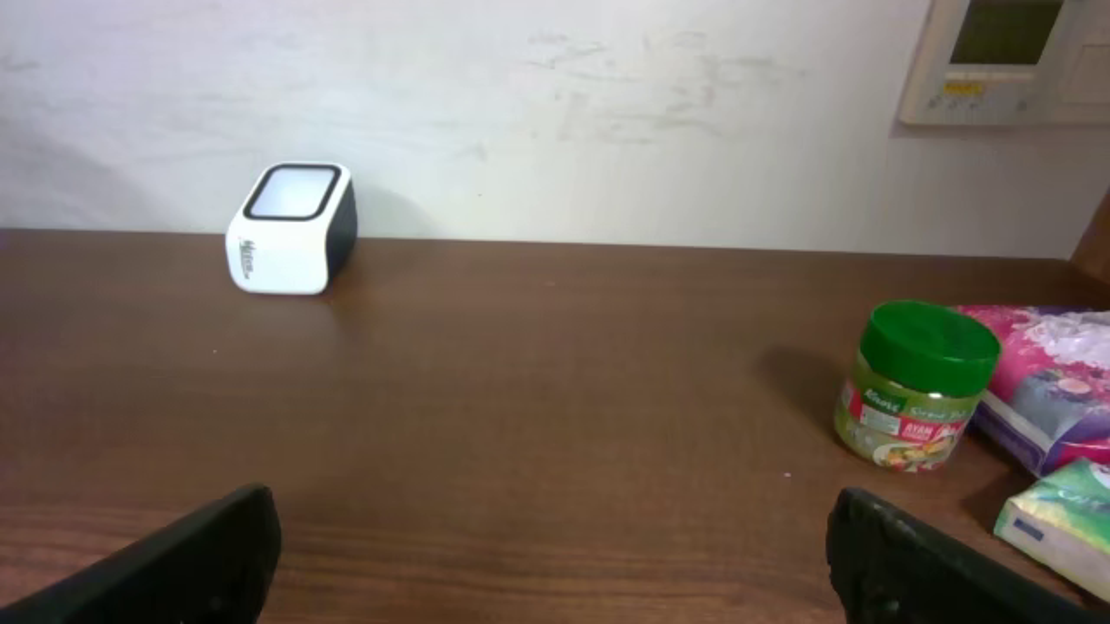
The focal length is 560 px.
Q1. Give the 3D distance separating the green wipes pack at (1053, 520) and the green-lidded jar at (927, 357). (Unit: centimeters) Reply in plain English.
A1. Close to 9.3 cm.

Q2. How long is the green-lidded jar at (927, 357) in reality in centimeters? Reply in plain English.
A2. Around 10.0 cm long.

Q3. Estimate how far from the lens the green wipes pack at (1053, 520) is. (Unit: centimeters) Reply in plain English.
A3. Its depth is about 27.0 cm.

